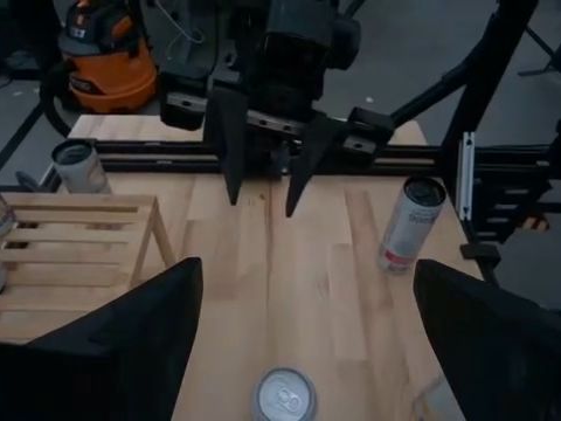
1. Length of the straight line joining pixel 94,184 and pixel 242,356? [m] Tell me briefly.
~0.321 meters
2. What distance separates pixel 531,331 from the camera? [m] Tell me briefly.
I'd say 0.065 meters.
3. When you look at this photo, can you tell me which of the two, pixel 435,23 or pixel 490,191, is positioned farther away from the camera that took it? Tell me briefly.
Pixel 435,23 is the farther one.
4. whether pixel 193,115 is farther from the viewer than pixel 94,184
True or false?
false
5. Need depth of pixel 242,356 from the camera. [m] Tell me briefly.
Around 0.495 meters.
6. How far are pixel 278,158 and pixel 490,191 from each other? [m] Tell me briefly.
~0.431 meters
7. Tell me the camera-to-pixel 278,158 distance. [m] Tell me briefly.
It's about 0.729 meters away.
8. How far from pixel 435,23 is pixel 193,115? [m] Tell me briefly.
About 3.954 meters apart.
